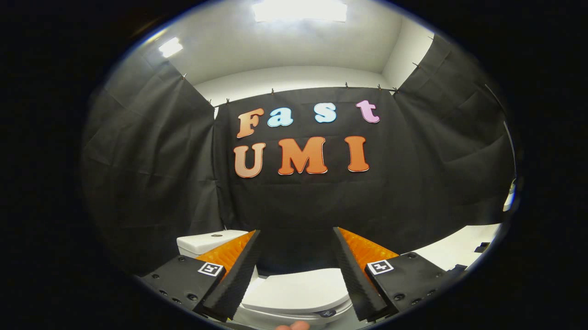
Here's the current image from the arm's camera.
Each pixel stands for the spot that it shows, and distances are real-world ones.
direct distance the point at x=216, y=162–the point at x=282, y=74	2.22 m
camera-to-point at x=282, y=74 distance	2.22 m
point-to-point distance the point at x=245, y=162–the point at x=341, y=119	0.94 m
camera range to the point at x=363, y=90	1.36 m
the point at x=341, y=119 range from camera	1.24 m
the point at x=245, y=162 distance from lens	1.24 m
